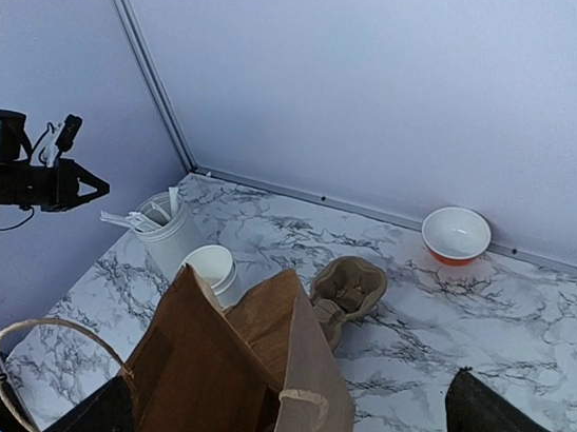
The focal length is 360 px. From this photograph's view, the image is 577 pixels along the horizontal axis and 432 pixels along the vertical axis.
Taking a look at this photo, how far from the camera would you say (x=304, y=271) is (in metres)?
0.641

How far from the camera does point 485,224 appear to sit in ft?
1.796

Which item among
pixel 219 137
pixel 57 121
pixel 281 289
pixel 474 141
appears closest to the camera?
pixel 281 289

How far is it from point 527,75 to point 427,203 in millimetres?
307

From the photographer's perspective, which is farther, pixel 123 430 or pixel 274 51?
pixel 274 51

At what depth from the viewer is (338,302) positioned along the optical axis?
1.844 ft

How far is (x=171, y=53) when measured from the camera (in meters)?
0.756

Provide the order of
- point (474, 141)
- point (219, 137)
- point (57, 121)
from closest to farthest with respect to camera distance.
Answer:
point (474, 141), point (57, 121), point (219, 137)

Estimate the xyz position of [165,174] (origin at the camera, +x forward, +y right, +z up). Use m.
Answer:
(0.980, -0.347, 0.117)

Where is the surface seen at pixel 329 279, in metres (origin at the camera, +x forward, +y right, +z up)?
(0.566, 0.065, -0.100)

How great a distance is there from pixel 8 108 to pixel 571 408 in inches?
43.81

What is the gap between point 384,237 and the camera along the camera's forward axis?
65.7 cm

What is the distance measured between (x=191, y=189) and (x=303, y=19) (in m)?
0.541

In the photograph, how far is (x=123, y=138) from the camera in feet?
2.765

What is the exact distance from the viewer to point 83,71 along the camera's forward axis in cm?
70.4

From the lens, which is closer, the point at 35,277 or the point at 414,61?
the point at 414,61

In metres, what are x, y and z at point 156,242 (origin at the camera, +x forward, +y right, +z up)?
(0.586, -0.222, -0.045)

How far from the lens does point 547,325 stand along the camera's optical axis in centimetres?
44.2

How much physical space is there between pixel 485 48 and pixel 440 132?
0.159 meters

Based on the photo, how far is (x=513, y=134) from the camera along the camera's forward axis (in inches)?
17.78

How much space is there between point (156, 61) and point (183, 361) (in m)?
0.775

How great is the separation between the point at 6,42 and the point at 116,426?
81.2 centimetres

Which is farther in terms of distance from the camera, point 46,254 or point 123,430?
point 46,254
